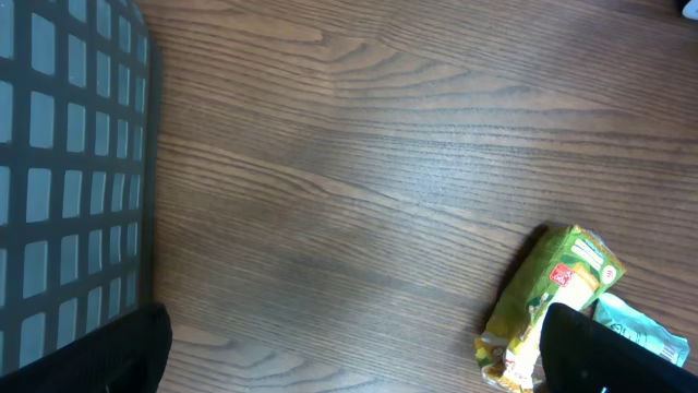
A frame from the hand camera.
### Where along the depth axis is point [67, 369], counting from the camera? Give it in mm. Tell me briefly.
The range from the camera to point [67, 369] is 61 mm.

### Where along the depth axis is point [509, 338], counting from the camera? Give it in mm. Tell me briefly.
The range from the camera to point [509, 338] is 264 mm.

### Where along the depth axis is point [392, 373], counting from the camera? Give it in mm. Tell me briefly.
The range from the camera to point [392, 373] is 314 mm.

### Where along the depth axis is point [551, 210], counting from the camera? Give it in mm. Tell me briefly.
The range from the camera to point [551, 210] is 309 mm.

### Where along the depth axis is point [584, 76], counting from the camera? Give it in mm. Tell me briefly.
The range from the camera to point [584, 76] is 306 mm.

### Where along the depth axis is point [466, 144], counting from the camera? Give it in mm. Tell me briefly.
The range from the camera to point [466, 144] is 309 mm.

